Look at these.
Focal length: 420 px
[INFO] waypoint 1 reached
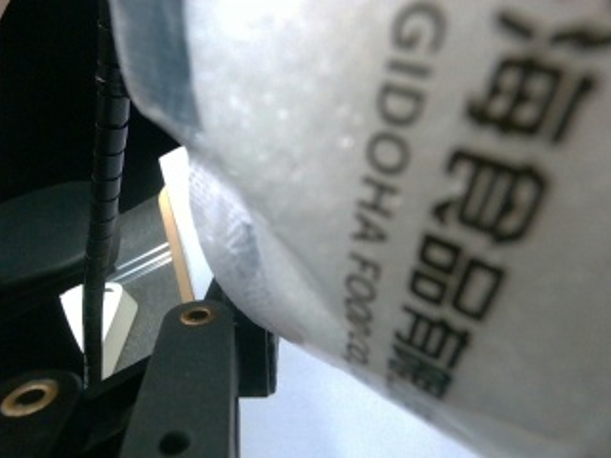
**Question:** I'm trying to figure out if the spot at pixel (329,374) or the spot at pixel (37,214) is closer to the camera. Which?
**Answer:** The spot at pixel (329,374) is closer.

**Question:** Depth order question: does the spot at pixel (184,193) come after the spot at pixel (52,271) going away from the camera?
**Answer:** yes

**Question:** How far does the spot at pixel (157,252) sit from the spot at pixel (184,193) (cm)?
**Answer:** It comes to 104.1 centimetres.

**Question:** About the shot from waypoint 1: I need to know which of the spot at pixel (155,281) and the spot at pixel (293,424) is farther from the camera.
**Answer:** The spot at pixel (155,281), I'd say.

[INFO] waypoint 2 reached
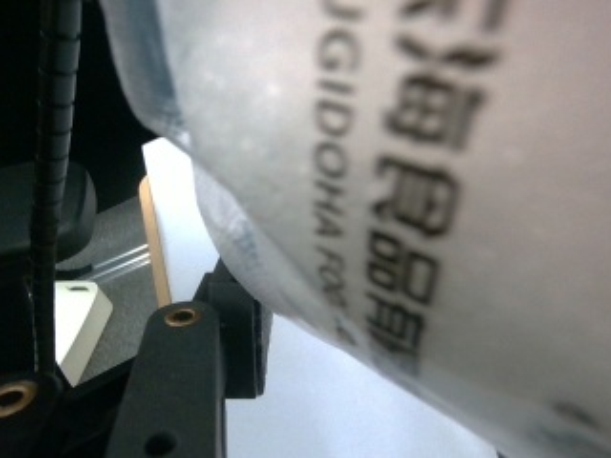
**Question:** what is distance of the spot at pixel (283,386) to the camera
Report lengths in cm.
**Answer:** Roughly 19.5 centimetres.

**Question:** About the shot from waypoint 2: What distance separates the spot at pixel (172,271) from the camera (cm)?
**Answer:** Somewhere near 26.1 centimetres.

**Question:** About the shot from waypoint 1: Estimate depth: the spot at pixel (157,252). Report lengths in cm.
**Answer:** Around 130.9 centimetres.

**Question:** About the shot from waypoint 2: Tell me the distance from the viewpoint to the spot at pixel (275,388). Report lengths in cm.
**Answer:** Maybe 19.5 centimetres.

